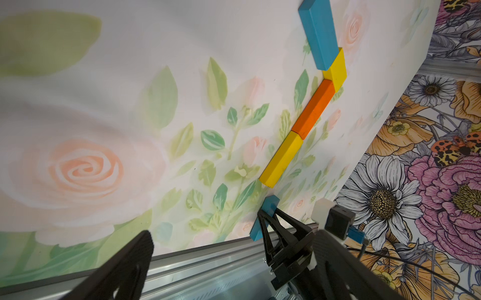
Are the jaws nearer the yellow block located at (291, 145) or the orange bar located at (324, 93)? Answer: The yellow block
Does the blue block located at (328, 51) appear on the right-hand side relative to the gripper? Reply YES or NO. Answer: YES
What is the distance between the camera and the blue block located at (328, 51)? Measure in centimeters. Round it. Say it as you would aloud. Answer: Twenty-one centimetres
